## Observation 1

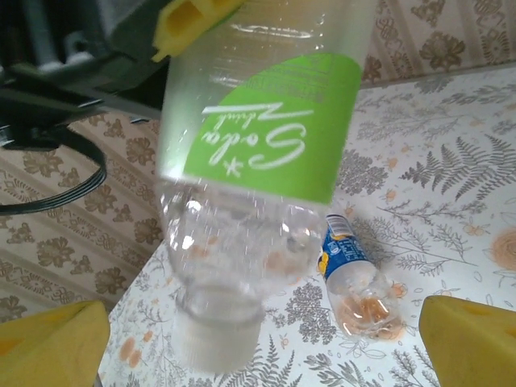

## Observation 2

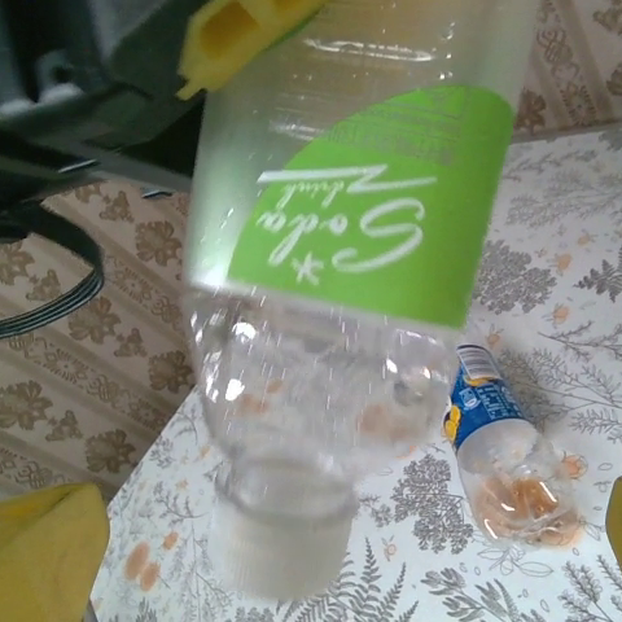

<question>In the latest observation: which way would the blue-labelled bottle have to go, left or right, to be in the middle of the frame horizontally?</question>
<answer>left</answer>
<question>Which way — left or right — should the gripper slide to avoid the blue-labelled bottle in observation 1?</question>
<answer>left</answer>
